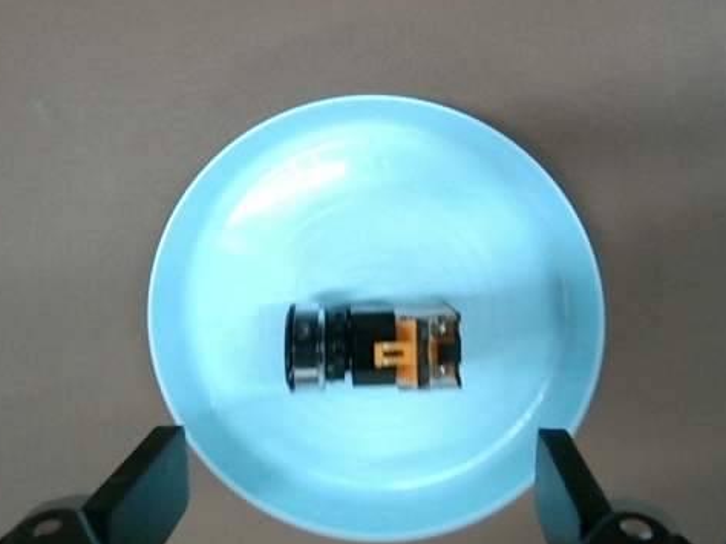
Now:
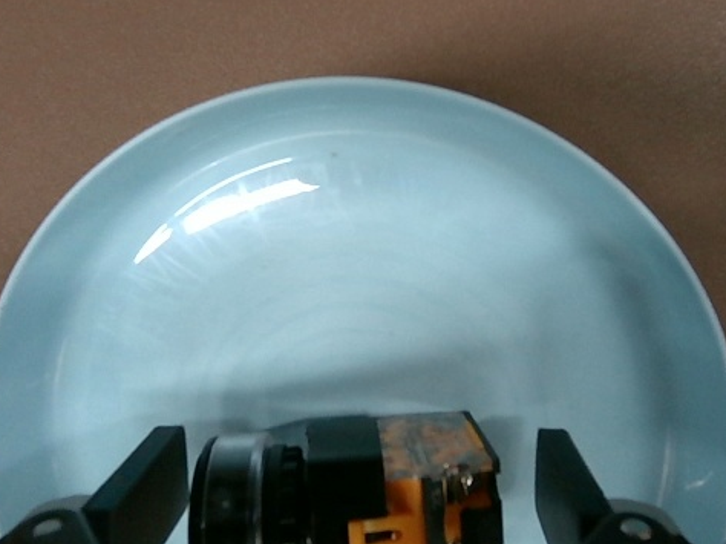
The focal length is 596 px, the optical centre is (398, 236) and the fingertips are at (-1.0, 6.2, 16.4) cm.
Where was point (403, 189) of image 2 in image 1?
[418, 170]
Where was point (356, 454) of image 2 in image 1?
[380, 311]
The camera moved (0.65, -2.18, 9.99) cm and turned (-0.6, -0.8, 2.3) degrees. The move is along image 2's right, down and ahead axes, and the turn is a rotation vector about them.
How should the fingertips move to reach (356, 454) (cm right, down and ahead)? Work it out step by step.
In image 1: (380, 311)
Lens distortion: small
With the camera's turn undone = (380, 311) rotated by (0.6, 0.8, -2.3) degrees = (391, 305)
Disparity in y = 305 − 454 = -149 px
Pixels from centre = 305 − 236 = 69 px
Depth = (focal length × move down − pixels from centre × move ahead) / disparity = (596 × (-2.18) − 69 × 9.99) / (-149) = (-1299.28 − 689.31) / (-149) = -1988.59 / (-149) = 13.3 cm
Right of the camera = (x − centre x) × depth / focal length = (356 − 398) × 13.3 / 596 = -0.9 cm
Down from the camera = (y − centre y) × depth / focal length = (454 − 236) × 13.3 / 596 = 4.9 cm
From the fingertips = (right, down, depth) − fingertips = (-0.9, 4.9, 13.3) − (-1.0, 6.2, 16.4) = (0.1, -1.3, -3.1) cm
Is that point where the fingertips would close? maybe
